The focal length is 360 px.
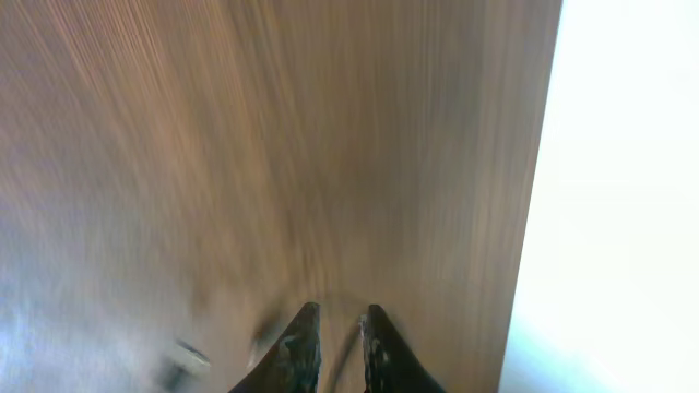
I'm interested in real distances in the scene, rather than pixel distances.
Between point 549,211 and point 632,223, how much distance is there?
0.387 feet

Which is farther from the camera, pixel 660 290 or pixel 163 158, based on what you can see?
pixel 660 290

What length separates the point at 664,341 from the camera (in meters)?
0.508

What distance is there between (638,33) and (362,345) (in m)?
0.510

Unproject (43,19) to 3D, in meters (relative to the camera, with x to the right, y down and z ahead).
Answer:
(-0.175, -0.102, 0.201)

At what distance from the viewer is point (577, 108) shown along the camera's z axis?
48.7 centimetres

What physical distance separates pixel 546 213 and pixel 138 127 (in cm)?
59.4

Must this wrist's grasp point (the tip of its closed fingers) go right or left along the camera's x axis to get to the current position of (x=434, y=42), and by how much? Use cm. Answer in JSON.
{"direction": "right", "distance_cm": 8.7}

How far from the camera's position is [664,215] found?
1.464ft

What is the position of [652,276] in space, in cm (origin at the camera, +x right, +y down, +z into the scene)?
(41.9, 11.1, 48.7)

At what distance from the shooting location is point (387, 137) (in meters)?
0.376

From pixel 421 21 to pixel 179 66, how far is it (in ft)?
0.746

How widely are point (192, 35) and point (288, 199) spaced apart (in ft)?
0.510

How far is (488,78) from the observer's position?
0.430 metres

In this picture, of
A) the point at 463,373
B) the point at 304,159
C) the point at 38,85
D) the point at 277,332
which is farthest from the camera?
the point at 463,373

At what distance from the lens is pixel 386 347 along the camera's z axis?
6.9 cm

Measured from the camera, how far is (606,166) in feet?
1.583

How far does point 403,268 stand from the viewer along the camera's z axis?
0.479m

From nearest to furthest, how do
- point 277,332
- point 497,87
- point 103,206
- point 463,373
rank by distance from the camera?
point 103,206, point 277,332, point 497,87, point 463,373

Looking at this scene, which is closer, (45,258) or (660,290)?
(45,258)

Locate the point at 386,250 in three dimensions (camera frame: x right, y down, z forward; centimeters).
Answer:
(4.5, 6.7, 44.4)

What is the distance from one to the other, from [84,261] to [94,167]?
73 mm

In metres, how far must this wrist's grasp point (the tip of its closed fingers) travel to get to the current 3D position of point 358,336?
0.414

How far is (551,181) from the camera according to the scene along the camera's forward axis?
562mm

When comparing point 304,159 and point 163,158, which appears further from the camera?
point 304,159

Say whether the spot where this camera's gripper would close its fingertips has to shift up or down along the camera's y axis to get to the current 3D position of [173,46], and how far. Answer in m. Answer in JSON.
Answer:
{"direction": "up", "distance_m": 0.136}

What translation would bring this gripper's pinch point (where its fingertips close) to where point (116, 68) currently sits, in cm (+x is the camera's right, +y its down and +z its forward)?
(-15.0, -11.7, 13.2)
